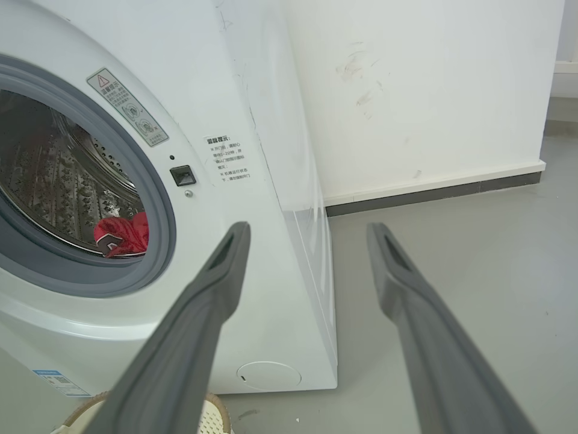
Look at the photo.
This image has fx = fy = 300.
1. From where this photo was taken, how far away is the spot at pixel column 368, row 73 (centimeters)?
The z-distance from the camera to the spot at pixel column 368, row 73 is 75.9 centimeters.
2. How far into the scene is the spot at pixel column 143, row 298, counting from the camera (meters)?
The camera sees the spot at pixel column 143, row 298 at a depth of 0.456 meters.
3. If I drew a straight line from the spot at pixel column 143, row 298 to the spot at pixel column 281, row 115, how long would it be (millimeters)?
Measured in 3D, the distance from the spot at pixel column 143, row 298 to the spot at pixel column 281, row 115 is 338 millimeters.
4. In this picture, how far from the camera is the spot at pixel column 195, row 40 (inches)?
The camera is separated from the spot at pixel column 195, row 40 by 9.2 inches.
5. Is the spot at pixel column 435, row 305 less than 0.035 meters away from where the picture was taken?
no
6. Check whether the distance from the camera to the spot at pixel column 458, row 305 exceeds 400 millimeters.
yes
